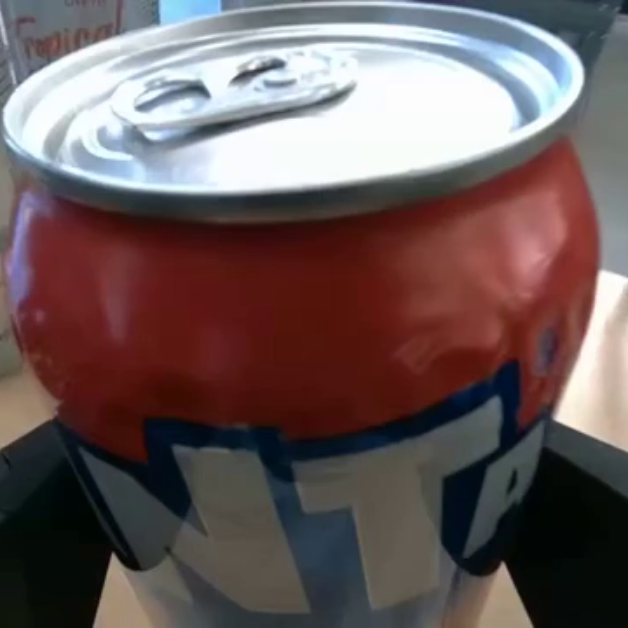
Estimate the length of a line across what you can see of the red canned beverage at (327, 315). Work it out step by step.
Real size ~ 6.4 cm
Edges: (15, 319), (589, 312)
Size in pixels = sqrt((589 - 15)**2 + (319 - 312)**2) = 574 px
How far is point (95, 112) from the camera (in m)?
0.072
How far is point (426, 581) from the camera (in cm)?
6.9
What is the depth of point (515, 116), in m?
0.061
